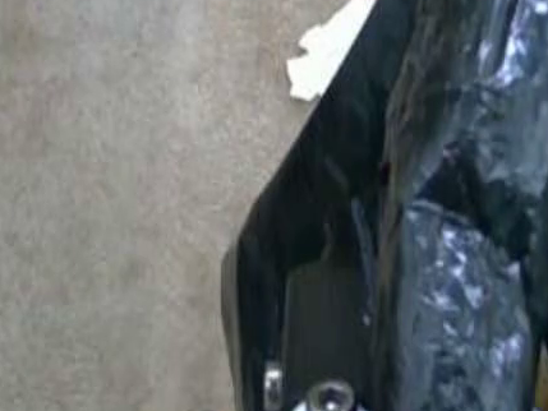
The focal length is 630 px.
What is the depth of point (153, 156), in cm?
55.7
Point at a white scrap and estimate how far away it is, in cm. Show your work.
Location: (327, 41)
Edges: (295, 97), (349, 0)
Apparent span = √((349 - 295)² + (97 - 0)²) = 111 px
Actual span ≈ 10.7 cm
Depth = focal length × actual span / apparent span = 630 × 10.7 / 111 = 60.7 cm
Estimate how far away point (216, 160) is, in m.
0.57
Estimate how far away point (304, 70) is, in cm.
61.2
